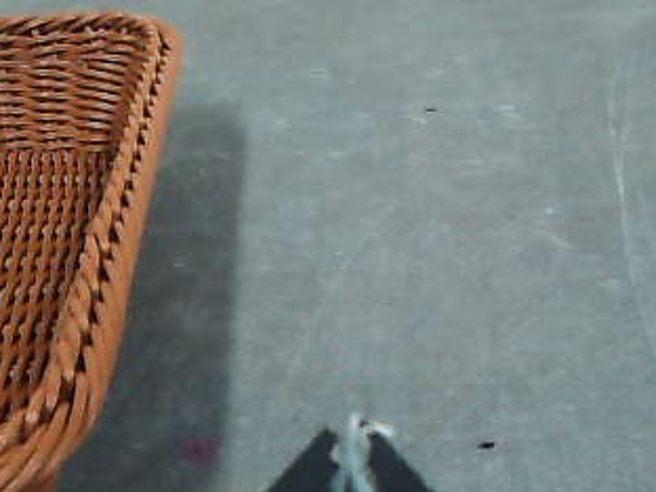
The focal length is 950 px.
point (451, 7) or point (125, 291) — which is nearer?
point (125, 291)

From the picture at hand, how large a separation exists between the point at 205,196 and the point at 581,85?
0.724ft

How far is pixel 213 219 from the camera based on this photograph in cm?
40.7

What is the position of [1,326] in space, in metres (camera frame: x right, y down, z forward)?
(-0.113, 0.028, 0.333)

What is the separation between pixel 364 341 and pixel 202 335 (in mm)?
58

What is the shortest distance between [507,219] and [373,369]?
112mm

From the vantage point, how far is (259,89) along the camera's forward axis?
0.520 m

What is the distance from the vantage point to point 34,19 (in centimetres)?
42.5

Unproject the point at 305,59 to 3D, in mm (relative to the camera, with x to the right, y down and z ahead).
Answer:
(-13, -108, 553)

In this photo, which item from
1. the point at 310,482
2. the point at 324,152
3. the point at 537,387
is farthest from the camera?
the point at 324,152

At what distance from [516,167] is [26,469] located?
0.942 feet

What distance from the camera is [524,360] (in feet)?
1.066

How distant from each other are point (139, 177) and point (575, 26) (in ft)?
1.186

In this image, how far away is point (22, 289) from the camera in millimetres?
350

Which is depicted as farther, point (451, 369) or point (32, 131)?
point (32, 131)

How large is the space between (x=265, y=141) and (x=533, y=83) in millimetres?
155

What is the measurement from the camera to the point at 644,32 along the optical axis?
22.60 inches

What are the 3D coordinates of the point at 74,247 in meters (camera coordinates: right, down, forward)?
(-0.098, 0.000, 0.372)

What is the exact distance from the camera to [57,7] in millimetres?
635

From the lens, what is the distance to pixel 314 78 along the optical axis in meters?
0.530

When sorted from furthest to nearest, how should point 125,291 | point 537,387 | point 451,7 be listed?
point 451,7, point 537,387, point 125,291

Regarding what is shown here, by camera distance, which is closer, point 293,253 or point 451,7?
point 293,253

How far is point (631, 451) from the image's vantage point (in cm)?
28.8
